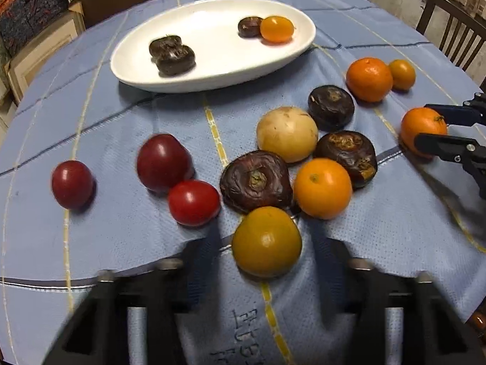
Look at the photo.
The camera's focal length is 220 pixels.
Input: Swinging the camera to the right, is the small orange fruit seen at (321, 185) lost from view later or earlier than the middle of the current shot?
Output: later
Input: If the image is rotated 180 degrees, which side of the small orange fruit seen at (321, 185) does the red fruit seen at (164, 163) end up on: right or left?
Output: right
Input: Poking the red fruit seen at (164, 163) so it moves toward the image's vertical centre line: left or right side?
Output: left
